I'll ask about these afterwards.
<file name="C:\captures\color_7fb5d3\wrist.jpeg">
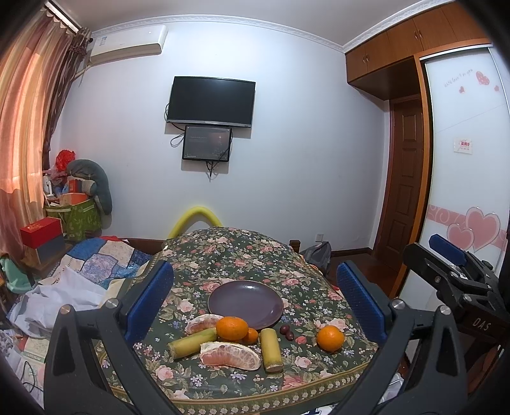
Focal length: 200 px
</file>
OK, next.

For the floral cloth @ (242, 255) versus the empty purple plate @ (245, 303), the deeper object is the floral cloth.
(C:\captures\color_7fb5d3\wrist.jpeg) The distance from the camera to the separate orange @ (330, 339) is 32.5 centimeters.
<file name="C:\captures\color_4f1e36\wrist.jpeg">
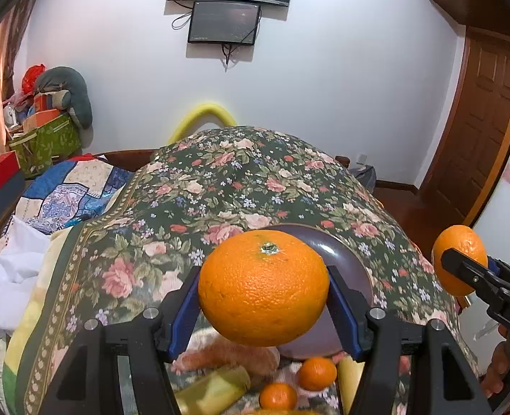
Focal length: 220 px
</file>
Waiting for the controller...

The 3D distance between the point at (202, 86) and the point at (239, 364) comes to 141.6 centimeters.
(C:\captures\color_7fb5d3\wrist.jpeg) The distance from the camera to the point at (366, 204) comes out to 210.6 centimeters.
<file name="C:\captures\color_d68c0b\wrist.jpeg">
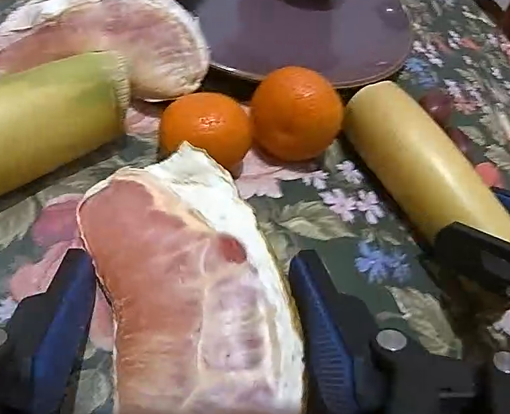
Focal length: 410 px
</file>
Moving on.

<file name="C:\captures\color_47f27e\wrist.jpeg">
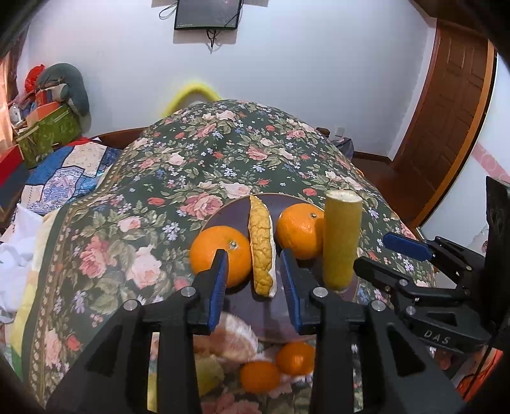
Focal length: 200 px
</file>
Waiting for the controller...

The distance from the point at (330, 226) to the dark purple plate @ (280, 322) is 10.6 centimeters.
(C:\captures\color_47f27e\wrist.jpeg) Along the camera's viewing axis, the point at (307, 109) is 140.3 centimeters out.
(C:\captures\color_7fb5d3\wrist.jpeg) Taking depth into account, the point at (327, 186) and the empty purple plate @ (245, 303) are 169.9 centimeters apart.
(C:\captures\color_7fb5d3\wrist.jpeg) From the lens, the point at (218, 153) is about 154.6 centimeters away.
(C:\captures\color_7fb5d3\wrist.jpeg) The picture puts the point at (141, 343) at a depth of 26.8 centimeters.
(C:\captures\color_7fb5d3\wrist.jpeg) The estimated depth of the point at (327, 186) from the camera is 192.3 centimeters.
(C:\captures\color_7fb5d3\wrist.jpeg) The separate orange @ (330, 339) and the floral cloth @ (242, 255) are 53.0 centimeters apart.
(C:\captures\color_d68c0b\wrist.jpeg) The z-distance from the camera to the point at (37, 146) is 11.3 centimeters.
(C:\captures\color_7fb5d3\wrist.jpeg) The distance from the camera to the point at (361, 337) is 35.0 centimeters.
